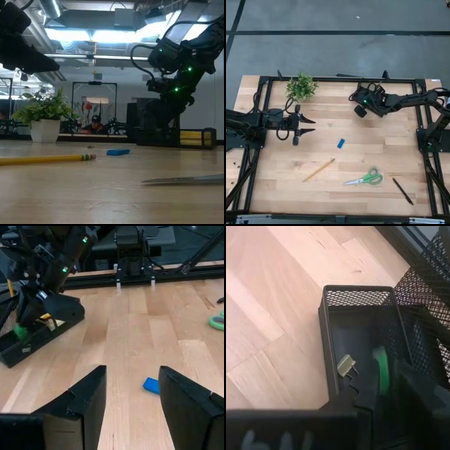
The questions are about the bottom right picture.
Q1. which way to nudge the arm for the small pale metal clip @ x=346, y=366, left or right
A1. Left.

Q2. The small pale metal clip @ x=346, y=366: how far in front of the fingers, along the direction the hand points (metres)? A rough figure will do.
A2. 0.04 m.

